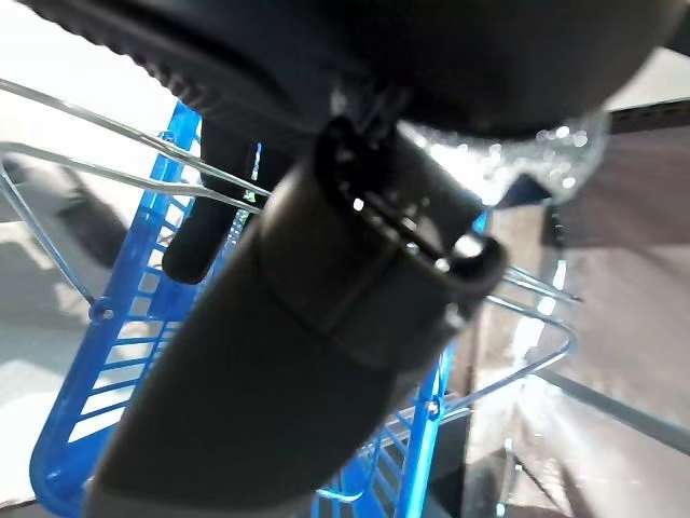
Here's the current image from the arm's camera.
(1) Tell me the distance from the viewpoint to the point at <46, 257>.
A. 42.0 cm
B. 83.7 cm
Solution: A
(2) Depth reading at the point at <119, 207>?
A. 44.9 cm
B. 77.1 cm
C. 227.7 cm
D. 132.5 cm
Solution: A
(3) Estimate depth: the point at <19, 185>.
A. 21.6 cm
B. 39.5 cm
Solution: B
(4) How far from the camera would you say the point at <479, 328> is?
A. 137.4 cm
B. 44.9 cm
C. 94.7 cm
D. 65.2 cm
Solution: D
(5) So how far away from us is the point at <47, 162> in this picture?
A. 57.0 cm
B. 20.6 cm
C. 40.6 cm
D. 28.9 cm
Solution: C
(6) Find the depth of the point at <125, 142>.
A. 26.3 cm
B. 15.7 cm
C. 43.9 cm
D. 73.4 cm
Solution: C
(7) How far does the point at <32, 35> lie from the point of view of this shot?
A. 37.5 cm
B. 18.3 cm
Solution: A
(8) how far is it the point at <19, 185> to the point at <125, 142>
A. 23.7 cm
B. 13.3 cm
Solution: B
